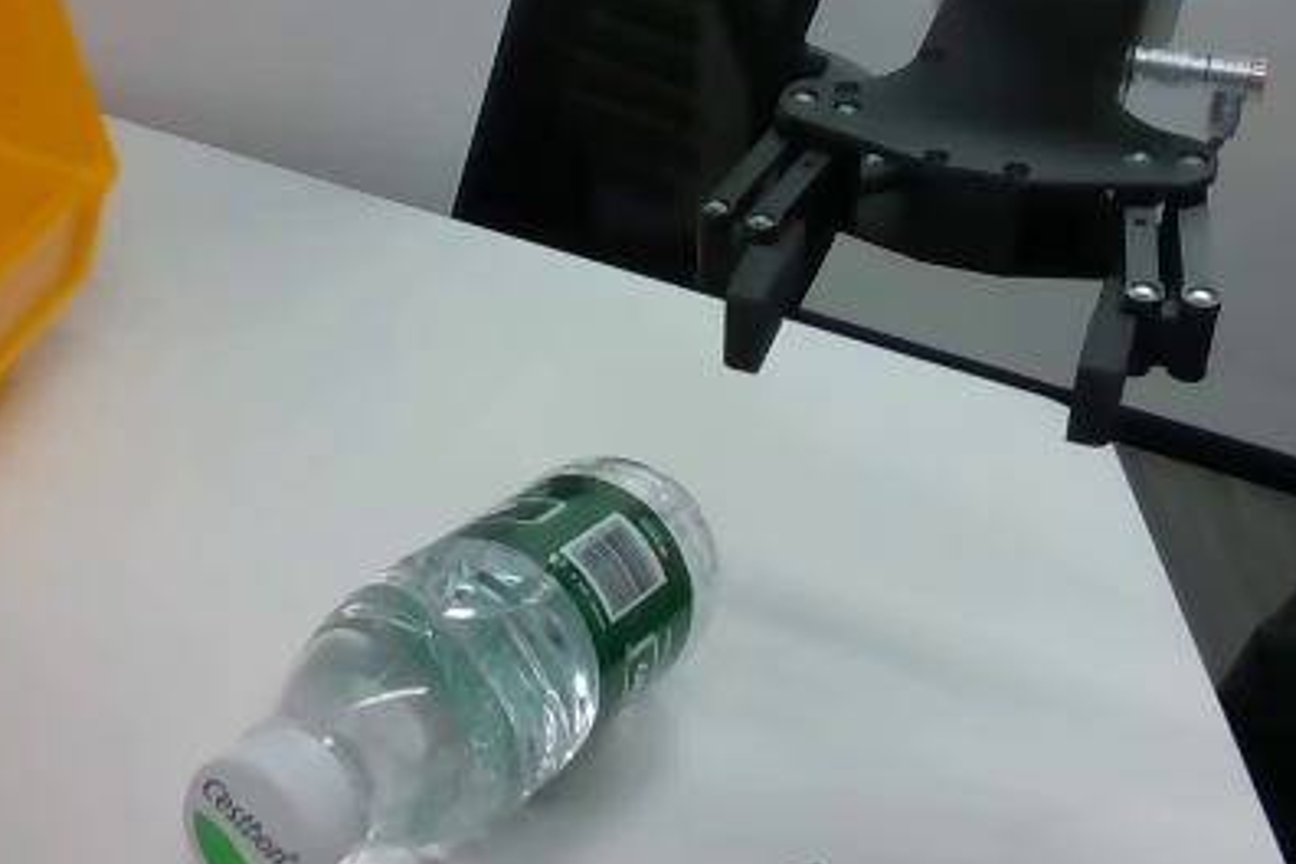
Operator: With the gripper opened to 30 mm, will the bottle at (453, 688) fit between the fingers?
Robot: no
Operator: camera to the bottle at (453, 688) distance pls
Answer in millimetres. Reply in plain English.
Robot: Estimated at 432 mm.
